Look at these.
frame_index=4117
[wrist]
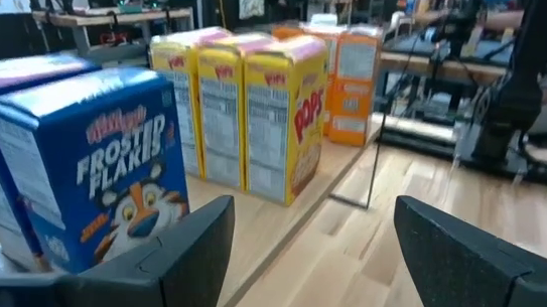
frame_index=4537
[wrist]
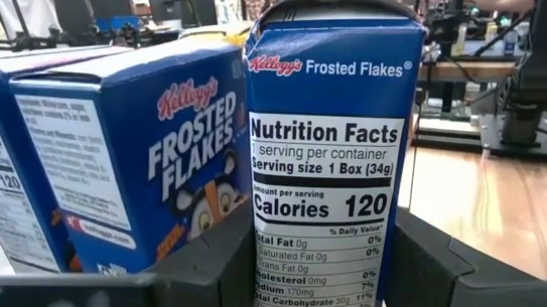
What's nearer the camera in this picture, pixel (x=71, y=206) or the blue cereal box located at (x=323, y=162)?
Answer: the blue cereal box located at (x=323, y=162)
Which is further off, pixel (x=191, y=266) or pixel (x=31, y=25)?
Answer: pixel (x=31, y=25)
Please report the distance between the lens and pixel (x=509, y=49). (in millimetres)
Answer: 1559 mm
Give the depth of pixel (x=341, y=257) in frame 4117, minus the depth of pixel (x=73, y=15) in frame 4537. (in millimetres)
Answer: -3358 mm
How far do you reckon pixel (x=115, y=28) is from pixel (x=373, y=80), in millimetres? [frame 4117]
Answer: 3911 mm
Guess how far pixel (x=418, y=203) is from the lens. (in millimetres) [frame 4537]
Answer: 485 mm
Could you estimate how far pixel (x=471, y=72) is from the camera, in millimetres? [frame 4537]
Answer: 1470 mm
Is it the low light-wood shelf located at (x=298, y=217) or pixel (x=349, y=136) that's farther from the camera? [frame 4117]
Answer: pixel (x=349, y=136)
